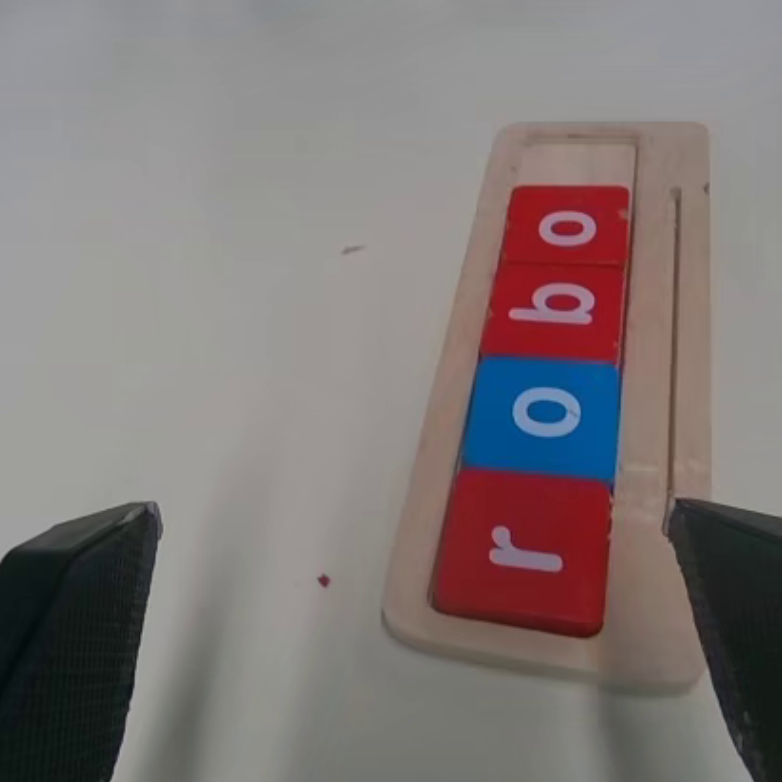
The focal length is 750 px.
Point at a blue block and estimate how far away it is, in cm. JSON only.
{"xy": [541, 416], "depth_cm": 14.8}
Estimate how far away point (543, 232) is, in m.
0.180
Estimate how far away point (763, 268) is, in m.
0.175
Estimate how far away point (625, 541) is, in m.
0.135
